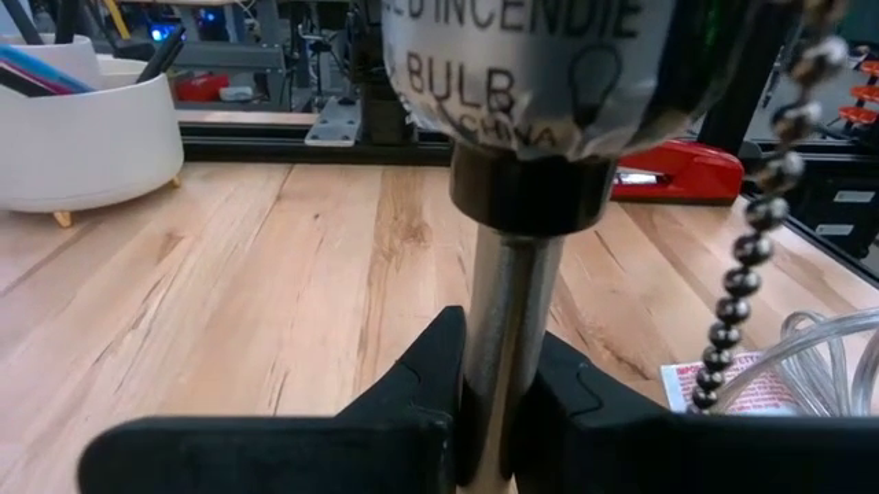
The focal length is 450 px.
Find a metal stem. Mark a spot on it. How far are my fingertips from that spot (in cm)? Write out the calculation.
Where the fingertips would meet: pixel (484, 327), depth ≈ 11.0 cm
Metal stem: pixel (517, 260), depth ≈ 6.1 cm
Ahead = object depth - fingertip depth = 6.1 - 11.0 = -4.9 cm
Right of the fingertips ≈ 0.0 cm
Down from the fingertips ≈ -1.8 cm
Distance = √(ahead² + right² + down²) = √((-4.9)² + 0.0² + (-1.8)²) = 5.2 cm
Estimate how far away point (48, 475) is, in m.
0.17
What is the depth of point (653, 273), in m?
0.31
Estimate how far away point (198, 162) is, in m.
0.42
